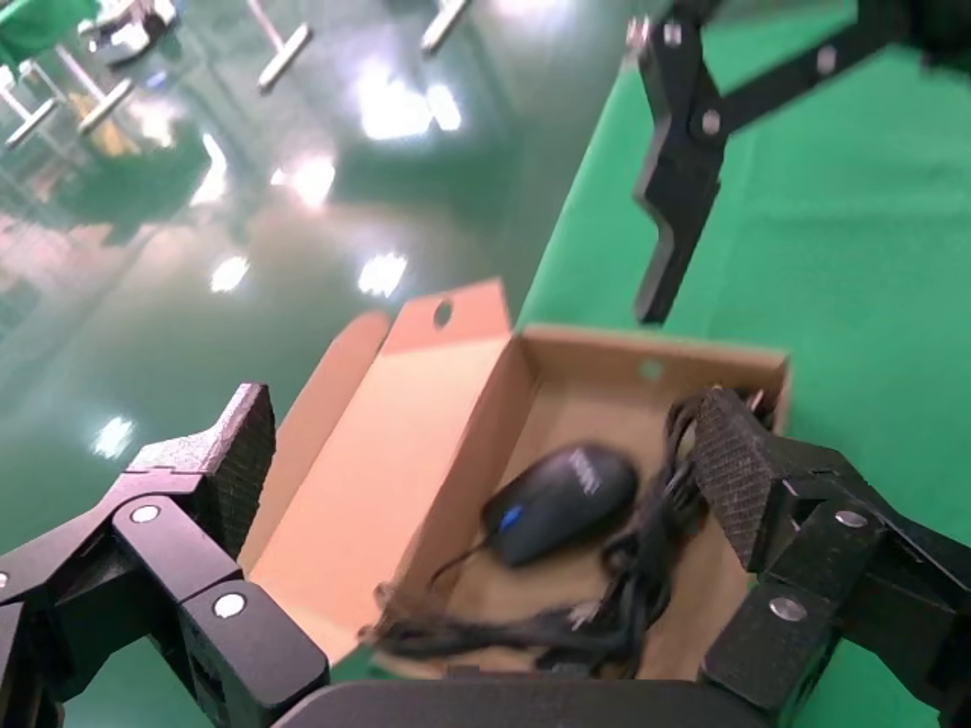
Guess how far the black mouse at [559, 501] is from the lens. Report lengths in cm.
41.0
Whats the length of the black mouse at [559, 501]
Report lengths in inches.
4.3
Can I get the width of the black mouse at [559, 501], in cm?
5.8
